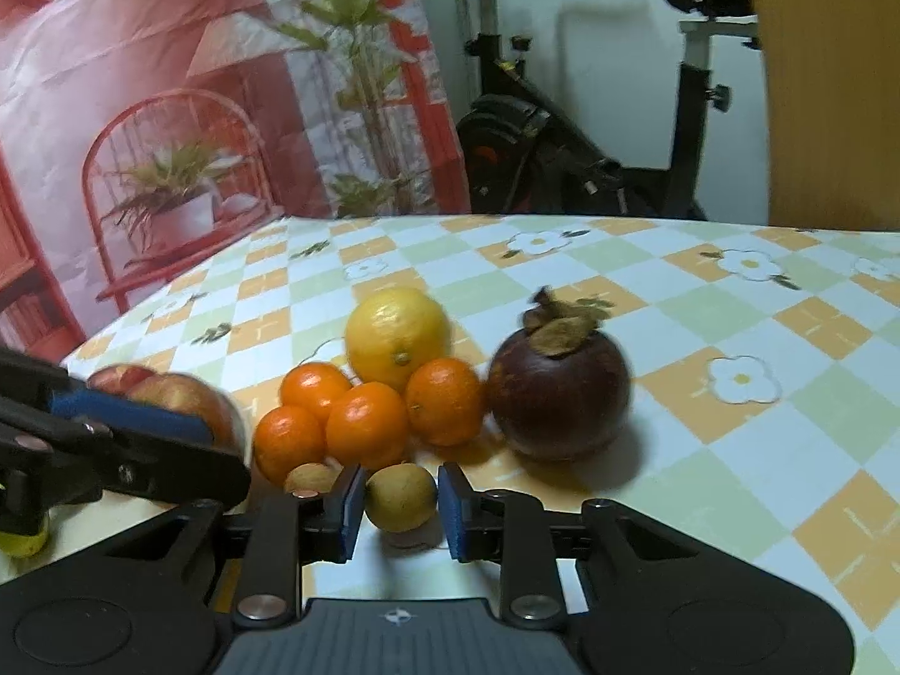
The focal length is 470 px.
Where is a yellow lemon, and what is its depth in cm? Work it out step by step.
Location: (399, 329)
Opposite edges: (353, 369), (436, 301)
Apparent span = √((436 - 353)² + (369 - 301)²) = 107 px
Physical span ≈ 5.1 cm
Depth = focal length × physical span / apparent span = 470 × 5.1 / 107 = 22.4 cm
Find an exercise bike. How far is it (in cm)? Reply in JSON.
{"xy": [527, 160], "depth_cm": 107.9}
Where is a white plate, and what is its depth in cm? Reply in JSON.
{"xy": [77, 526], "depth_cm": 20.8}
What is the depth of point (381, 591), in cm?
15.4
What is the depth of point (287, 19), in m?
0.819
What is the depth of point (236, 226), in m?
0.966
